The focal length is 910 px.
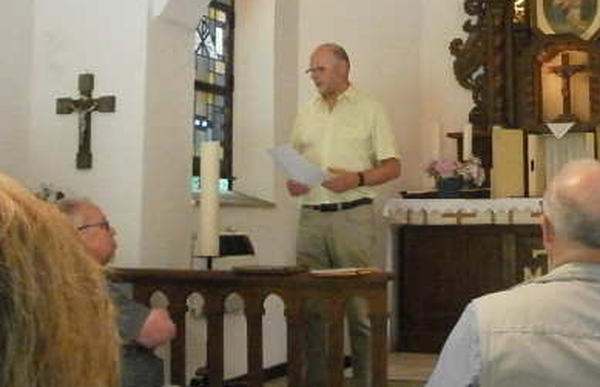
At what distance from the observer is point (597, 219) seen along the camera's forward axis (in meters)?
2.12

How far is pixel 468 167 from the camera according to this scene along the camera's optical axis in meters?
6.81

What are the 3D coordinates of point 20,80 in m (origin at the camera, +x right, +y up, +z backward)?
(-1.36, 0.55, -4.69)

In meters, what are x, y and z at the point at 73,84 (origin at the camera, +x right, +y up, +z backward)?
(-1.11, 0.54, -4.67)

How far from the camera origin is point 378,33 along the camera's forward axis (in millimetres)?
7182

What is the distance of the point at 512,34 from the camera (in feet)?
24.1

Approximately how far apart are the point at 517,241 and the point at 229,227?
2.03m

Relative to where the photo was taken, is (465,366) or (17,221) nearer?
(17,221)

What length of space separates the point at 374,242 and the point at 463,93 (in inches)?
123

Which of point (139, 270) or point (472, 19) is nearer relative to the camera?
point (139, 270)

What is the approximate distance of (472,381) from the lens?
1951 mm

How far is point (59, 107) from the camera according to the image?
4.64 m

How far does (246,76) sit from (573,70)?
2615 mm

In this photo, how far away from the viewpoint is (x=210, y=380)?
417 cm

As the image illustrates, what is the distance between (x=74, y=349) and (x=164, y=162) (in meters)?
3.94

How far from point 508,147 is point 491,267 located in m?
1.13

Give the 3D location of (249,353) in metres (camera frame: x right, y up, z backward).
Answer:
(-0.22, -0.71, -4.05)

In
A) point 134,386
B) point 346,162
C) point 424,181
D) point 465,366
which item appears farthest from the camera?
point 424,181

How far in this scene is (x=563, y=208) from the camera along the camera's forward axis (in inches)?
85.5

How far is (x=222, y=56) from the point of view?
250 inches

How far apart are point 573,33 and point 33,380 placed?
7.16 metres

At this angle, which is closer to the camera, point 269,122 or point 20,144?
point 20,144

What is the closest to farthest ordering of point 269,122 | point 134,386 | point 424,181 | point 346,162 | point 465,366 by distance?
1. point 465,366
2. point 134,386
3. point 346,162
4. point 269,122
5. point 424,181
